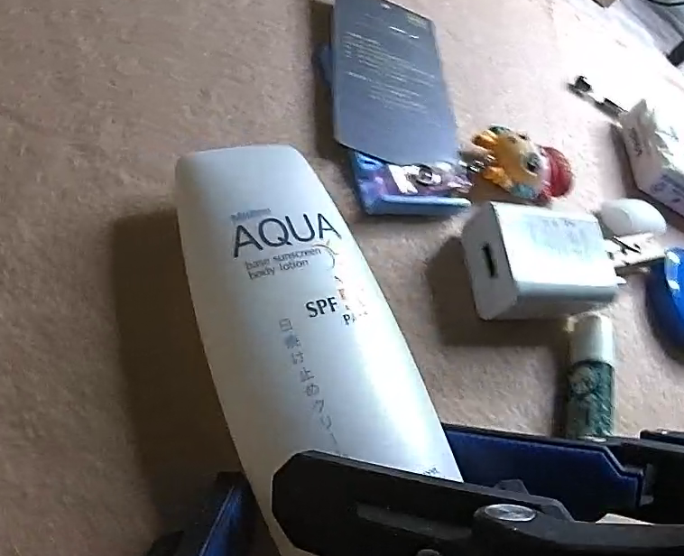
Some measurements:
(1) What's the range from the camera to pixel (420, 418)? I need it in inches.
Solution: About 4.7 inches
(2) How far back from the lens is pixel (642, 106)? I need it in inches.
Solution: About 10.3 inches
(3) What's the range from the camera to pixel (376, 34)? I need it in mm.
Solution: About 211 millimeters
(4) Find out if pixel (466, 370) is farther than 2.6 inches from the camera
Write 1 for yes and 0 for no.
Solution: 1
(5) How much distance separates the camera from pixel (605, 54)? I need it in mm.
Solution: About 321 millimeters
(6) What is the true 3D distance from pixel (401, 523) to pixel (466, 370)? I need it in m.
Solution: About 0.091 meters
